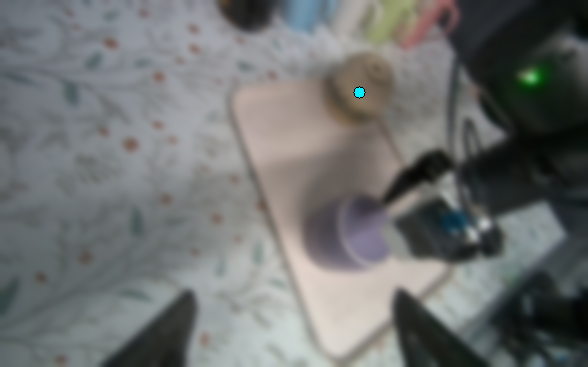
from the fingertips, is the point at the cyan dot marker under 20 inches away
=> Yes
